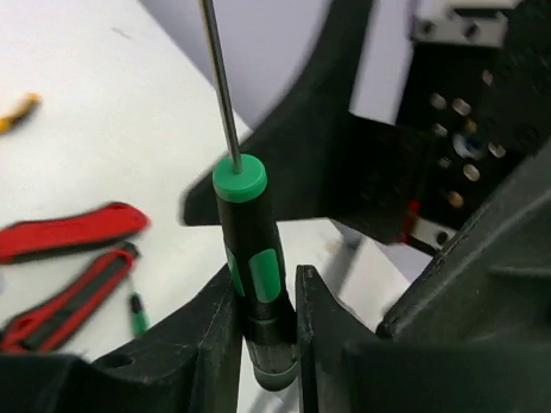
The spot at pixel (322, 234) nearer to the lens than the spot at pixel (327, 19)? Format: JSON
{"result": false}

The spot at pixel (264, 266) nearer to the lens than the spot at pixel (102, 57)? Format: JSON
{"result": true}

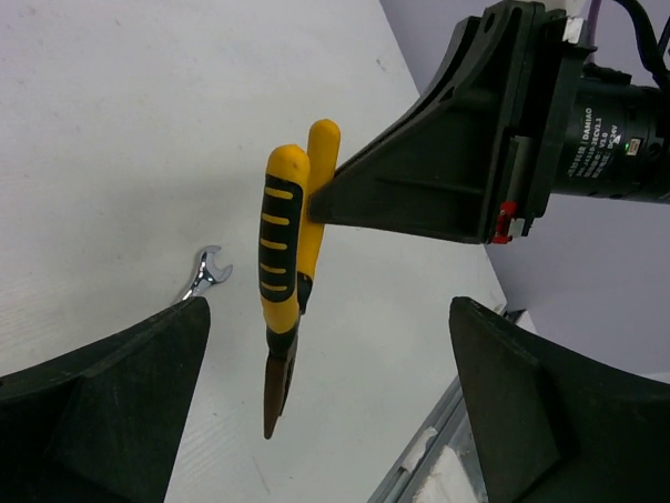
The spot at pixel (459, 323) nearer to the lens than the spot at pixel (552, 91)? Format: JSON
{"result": true}

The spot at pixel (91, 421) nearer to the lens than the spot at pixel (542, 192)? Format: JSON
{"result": true}

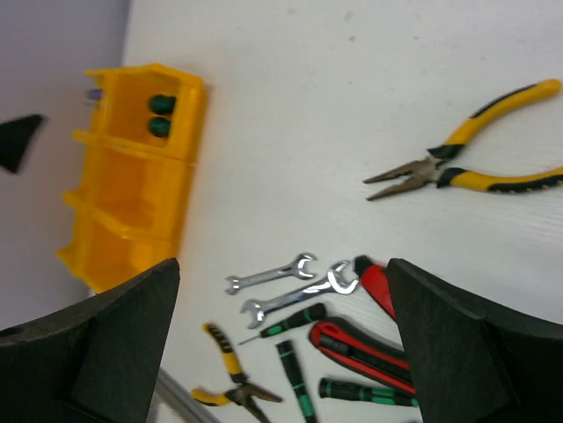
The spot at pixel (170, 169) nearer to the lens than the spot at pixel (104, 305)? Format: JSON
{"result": false}

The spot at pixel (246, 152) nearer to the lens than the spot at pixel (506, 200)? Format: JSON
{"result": false}

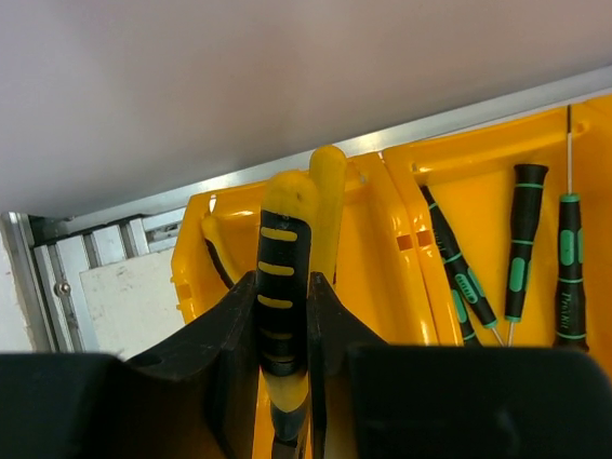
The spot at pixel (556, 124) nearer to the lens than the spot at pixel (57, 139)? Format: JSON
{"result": false}

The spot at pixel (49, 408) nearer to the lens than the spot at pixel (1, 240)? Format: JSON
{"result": true}

